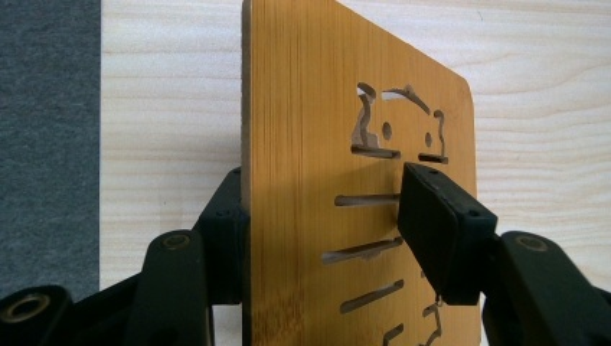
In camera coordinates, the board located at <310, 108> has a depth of 0.08 m.
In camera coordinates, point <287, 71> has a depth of 0.08 m.
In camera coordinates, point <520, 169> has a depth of 0.17 m.
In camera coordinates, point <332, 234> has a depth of 0.09 m.
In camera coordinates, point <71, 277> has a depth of 0.69 m.
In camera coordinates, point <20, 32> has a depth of 0.69 m.
